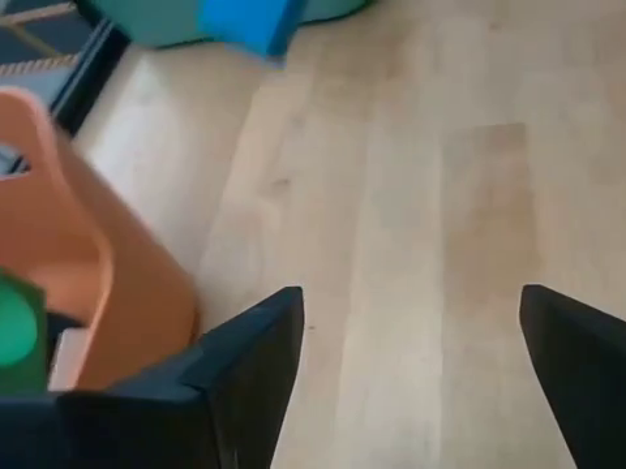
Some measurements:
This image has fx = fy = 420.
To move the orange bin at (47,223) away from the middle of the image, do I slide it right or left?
left
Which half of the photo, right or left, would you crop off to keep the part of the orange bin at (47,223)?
right
